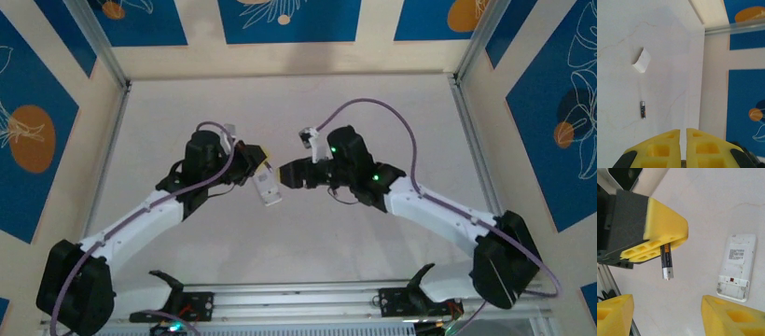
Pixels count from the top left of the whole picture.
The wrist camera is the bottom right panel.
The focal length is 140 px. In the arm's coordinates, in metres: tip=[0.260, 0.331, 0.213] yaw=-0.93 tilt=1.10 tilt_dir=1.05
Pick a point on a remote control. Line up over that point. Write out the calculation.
Remote control: pixel (737, 267)
Where the gripper would land: (739, 316)
Offset right in the image ≈ 0.018 m
Offset up in the image ≈ 0.080 m
Image right, in the arm's axes = (cos(yaw), sin(yaw)) = (cos(-0.93), sin(-0.93)) = (0.598, -0.802)
Image up, in the arm's axes = (-sin(yaw), cos(yaw)) = (0.802, 0.598)
Move = offset right · image right + offset up · image up = 0.018 · (0.598, -0.802) + 0.080 · (0.802, 0.598) = (0.075, 0.033) m
Goal = tip + move = (0.260, 0.331) + (0.075, 0.033) = (0.335, 0.364) m
Length of the move = √(0.075² + 0.033²) = 0.082 m
Lined up before moving (within 0.02 m)? 0.082 ≥ 0.02, so no
